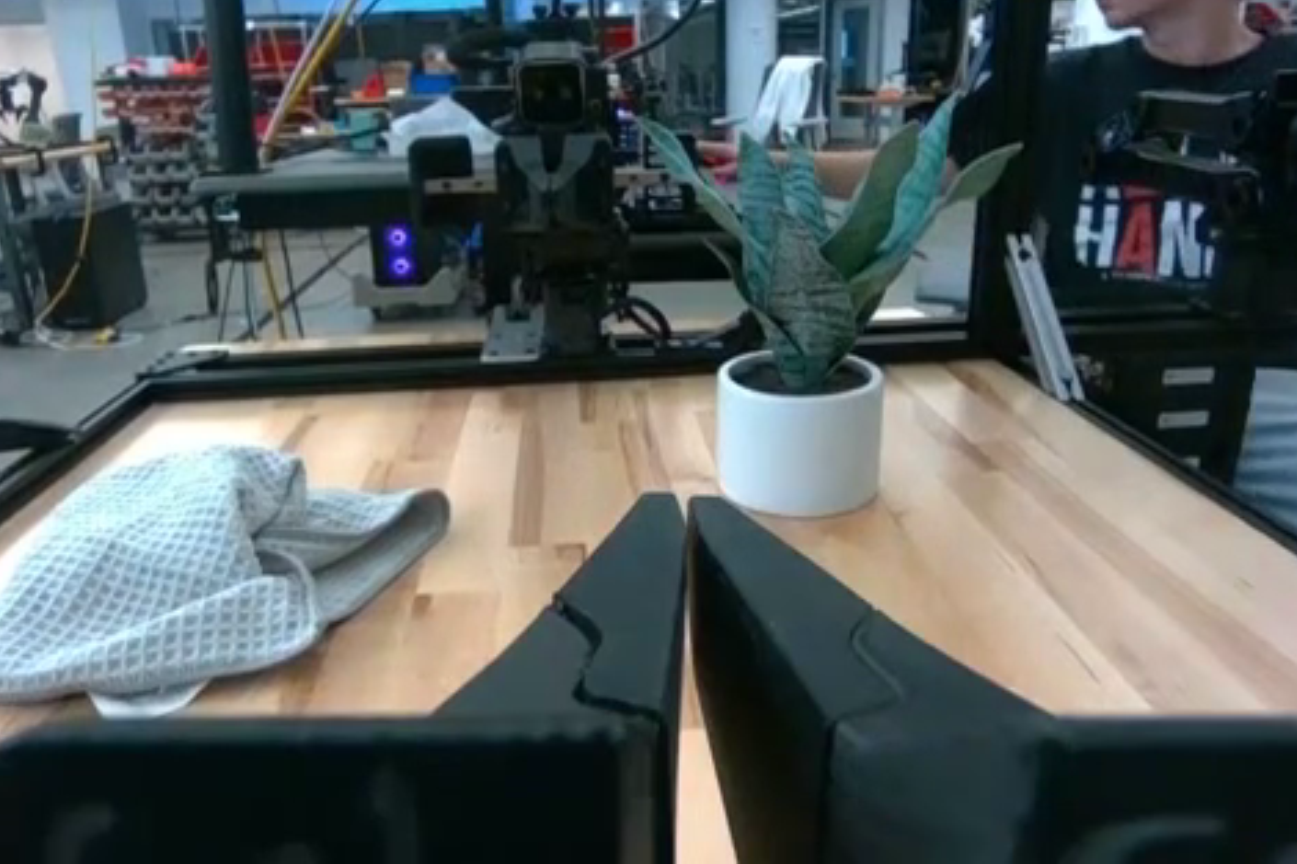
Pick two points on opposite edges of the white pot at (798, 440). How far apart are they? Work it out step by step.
Physical size ≈ 9.4 cm
Edge pixels: (718, 436), (881, 436)
Apparent size = 881 − 718 = 163 px
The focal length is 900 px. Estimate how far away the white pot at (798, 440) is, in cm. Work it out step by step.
Depth = focal length × physical size / apparent size = 900 × 9.4 / 163 = 51.9 cm
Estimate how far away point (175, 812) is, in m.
0.036
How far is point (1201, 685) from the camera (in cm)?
36.5
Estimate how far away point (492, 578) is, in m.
0.468
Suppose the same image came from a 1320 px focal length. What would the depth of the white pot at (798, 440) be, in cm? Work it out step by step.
Depth = focal length × physical size / apparent size = 1320 × 9.4 / 163 = 76.1 cm
